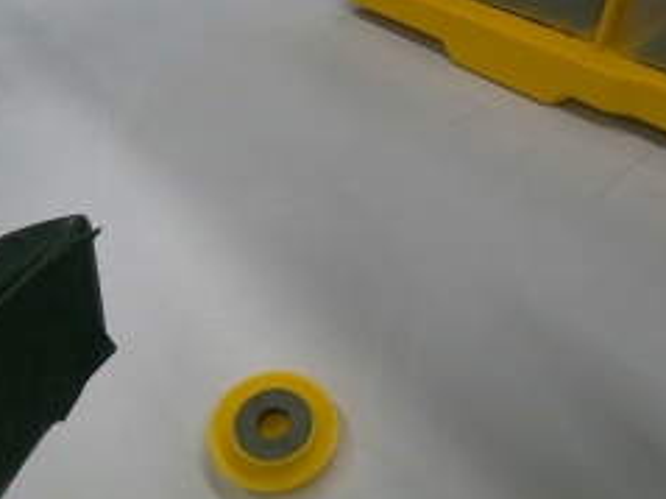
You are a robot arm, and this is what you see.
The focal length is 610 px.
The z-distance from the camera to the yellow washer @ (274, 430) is 14.3 cm.
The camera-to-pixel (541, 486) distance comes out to 13.7 cm.
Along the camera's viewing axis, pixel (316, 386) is 14.9 cm out.
